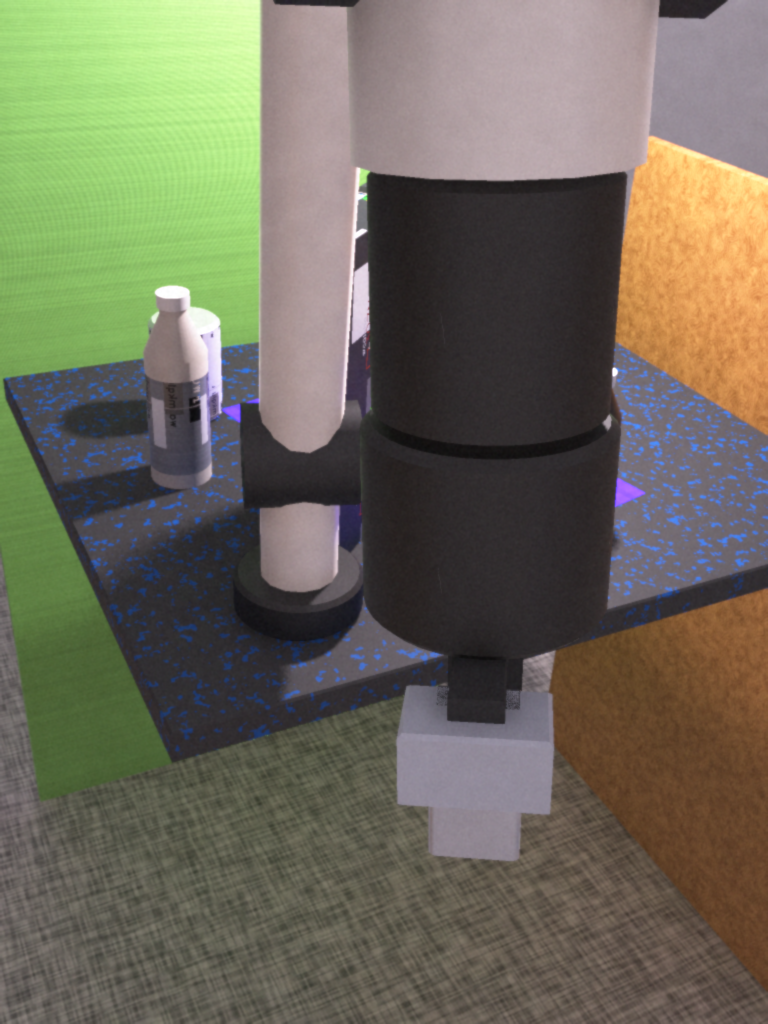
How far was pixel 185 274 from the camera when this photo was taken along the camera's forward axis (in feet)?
5.025

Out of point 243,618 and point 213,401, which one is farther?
point 213,401

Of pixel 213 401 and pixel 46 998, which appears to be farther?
pixel 46 998

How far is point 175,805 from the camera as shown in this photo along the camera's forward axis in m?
1.888

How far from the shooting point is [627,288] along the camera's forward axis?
1.609 metres

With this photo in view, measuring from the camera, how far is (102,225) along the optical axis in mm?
1447

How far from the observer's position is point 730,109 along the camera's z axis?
4.256 metres

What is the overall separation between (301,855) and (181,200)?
3.404 feet

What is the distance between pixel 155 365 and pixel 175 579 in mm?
205

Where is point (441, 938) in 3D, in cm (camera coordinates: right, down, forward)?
(8.7, 64.8, 168.7)

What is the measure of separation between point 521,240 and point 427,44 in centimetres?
4.0

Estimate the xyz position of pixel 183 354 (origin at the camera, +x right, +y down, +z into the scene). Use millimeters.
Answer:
(-183, -144, 1014)

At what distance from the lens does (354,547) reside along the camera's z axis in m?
1.007

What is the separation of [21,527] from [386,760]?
0.786 m

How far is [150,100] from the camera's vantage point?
1397 mm

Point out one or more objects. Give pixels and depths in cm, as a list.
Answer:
- bottle (177, 395): 103.0 cm

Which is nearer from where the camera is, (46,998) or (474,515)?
(474,515)

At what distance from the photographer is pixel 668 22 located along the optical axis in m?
4.097
